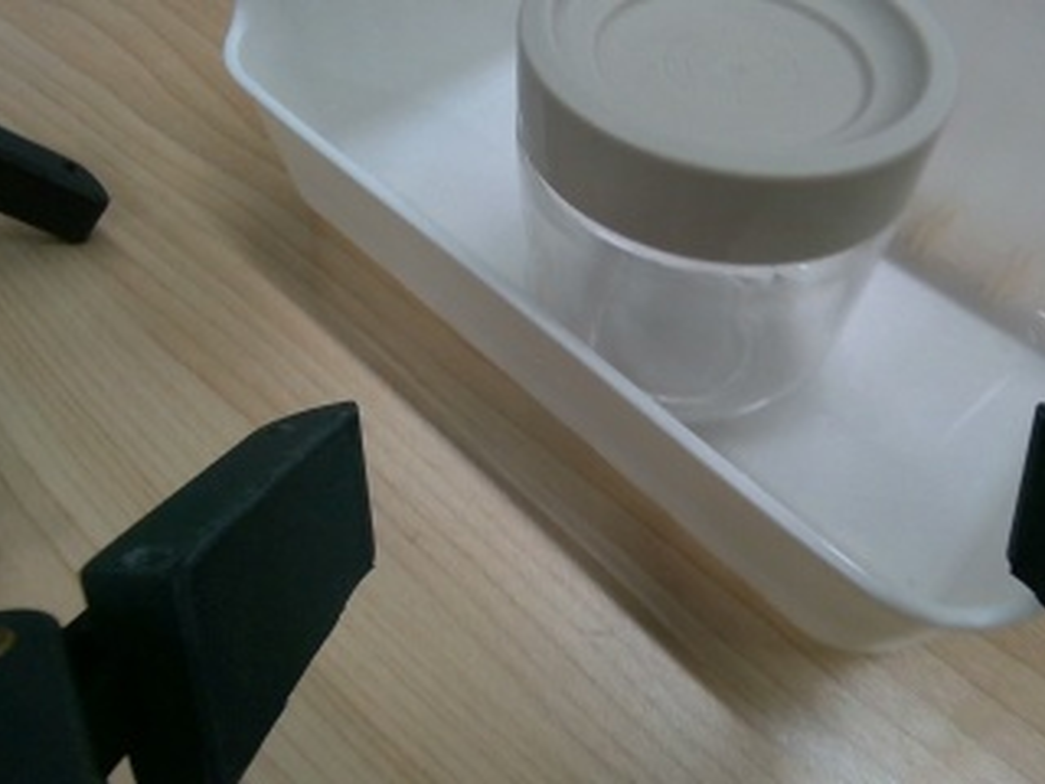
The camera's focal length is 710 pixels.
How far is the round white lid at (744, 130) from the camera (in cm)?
12.0
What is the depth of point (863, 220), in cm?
11.8
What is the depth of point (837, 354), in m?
0.201
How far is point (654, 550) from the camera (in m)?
0.168
